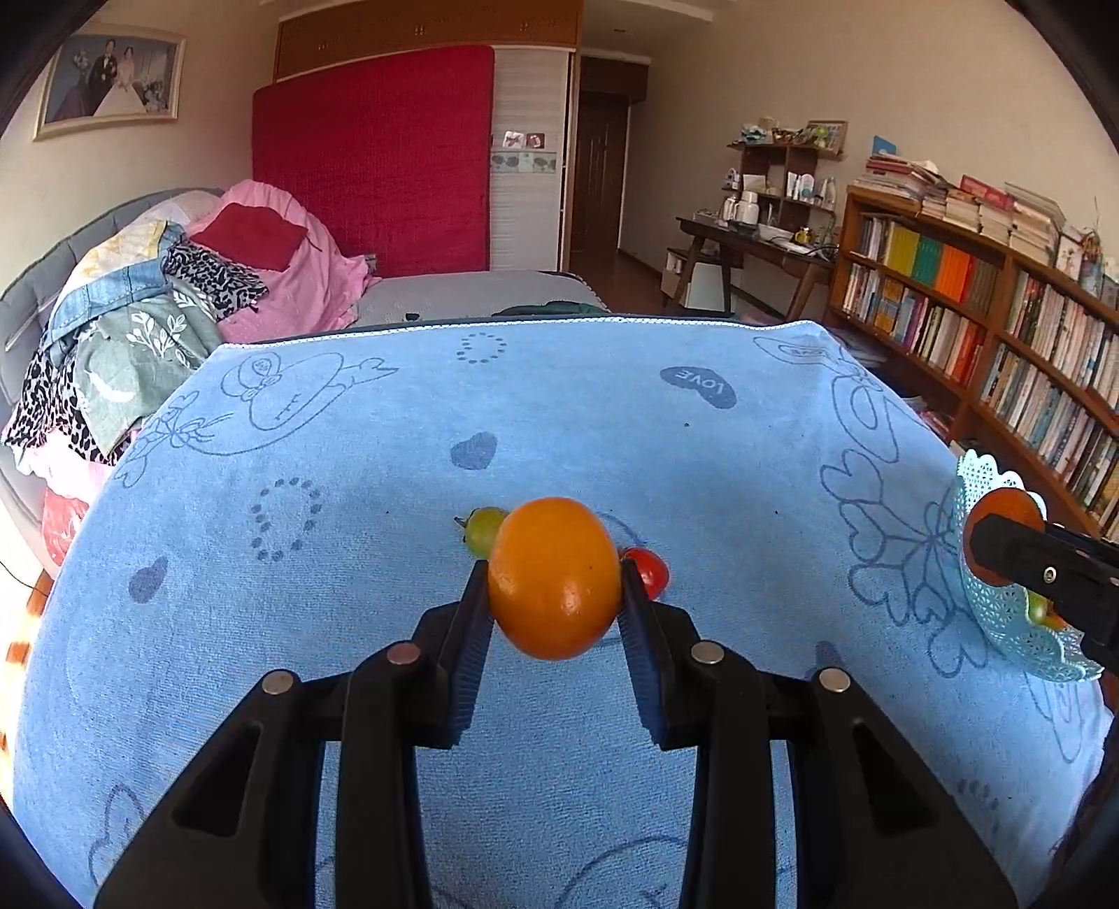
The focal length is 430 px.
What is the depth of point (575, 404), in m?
0.332
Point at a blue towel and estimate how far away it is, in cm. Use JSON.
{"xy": [273, 522], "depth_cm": 21.3}
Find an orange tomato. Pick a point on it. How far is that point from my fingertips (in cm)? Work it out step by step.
Where the fingertips would meet: at (554, 573), depth ≈ 13.1 cm
Orange tomato: at (553, 556), depth ≈ 10.2 cm
Forward = object depth − fingertip depth = 10.2 − 13.1 = -2.9 cm
Right of the fingertips ≈ 0.0 cm
Down from the fingertips ≈ -1.2 cm
Straight-line distance = √(forward² + right² + down²) = √((-2.9)² + 0.0² + (-1.2)²) = 3.1 cm
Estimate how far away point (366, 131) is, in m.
2.037
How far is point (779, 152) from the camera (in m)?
1.672
